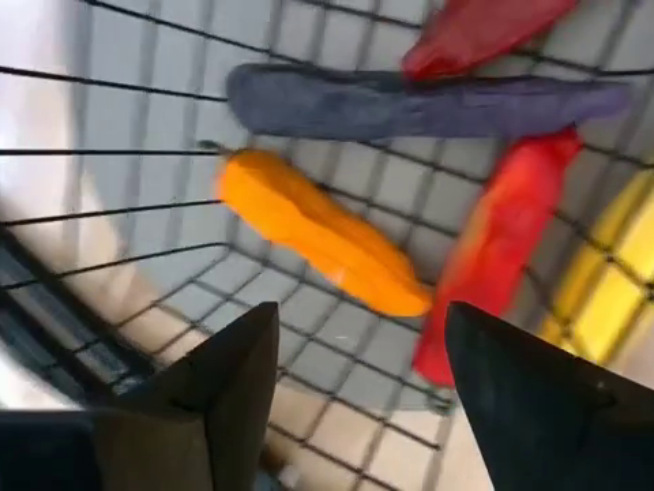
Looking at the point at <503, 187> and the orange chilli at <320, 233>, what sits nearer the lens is the point at <503, 187>.
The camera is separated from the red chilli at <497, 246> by 21.0 cm.
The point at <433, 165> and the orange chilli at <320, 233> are 7.2 cm apart.
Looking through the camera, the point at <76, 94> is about 32.2 cm away.
